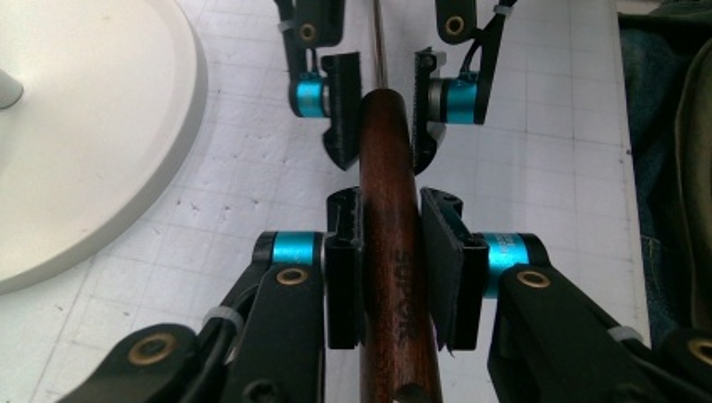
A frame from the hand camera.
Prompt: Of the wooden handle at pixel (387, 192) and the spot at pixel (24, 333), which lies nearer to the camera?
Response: The wooden handle at pixel (387, 192), it seems.

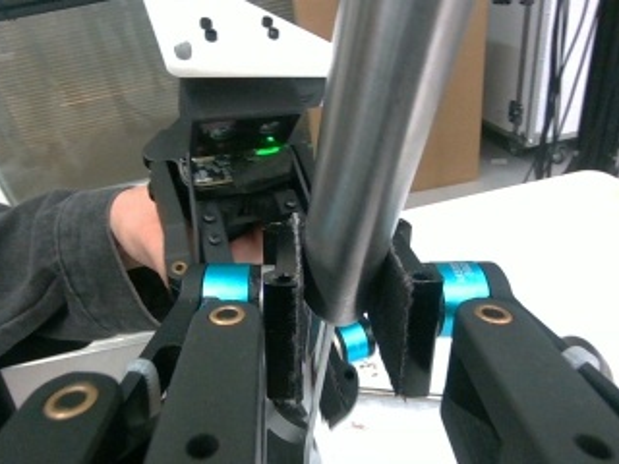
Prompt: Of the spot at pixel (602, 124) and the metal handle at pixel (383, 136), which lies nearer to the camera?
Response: The metal handle at pixel (383, 136), it seems.

